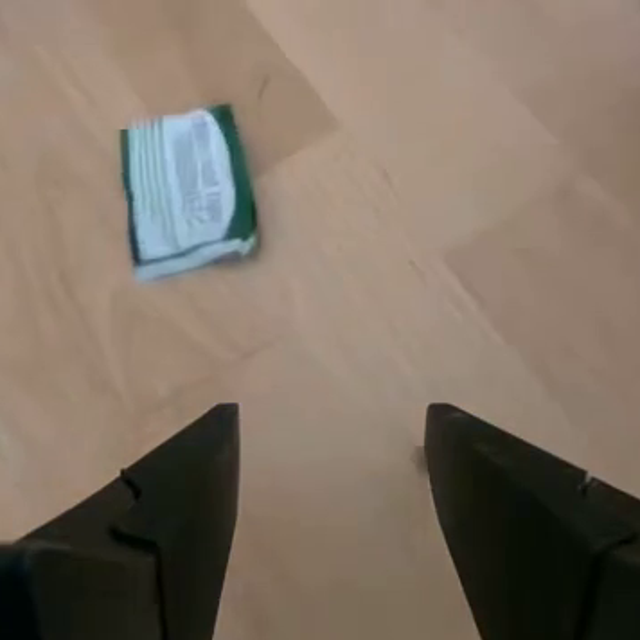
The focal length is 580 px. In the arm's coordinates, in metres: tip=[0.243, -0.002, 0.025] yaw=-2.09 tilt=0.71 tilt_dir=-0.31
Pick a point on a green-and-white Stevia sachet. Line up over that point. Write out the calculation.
Green-and-white Stevia sachet: at (186, 168)
Going straight down, the gripper lands at: (343, 453)
Gap right in the picture ≈ -0.042 m
Gap up in the picture ≈ 0.082 m
Picture right, in the arm's axes = (cos(yaw), sin(yaw)) = (cos(-2.09), sin(-2.09)) = (-0.496, -0.868)
Picture up, in the arm's axes = (-sin(yaw), cos(yaw)) = (0.868, -0.496)
Move = gap right × picture right + gap up × picture up = -0.042 × (-0.496, -0.868) + 0.082 × (0.868, -0.496) = (0.092, -0.004) m
Target = tip + move = (0.243, -0.002) + (0.092, -0.004) = (0.335, -0.006) m
Distance to move = √(0.092² + (-0.004)²) = 0.092 m
Lined up already (within 0.02 m)? 0.092 ≥ 0.02, so no
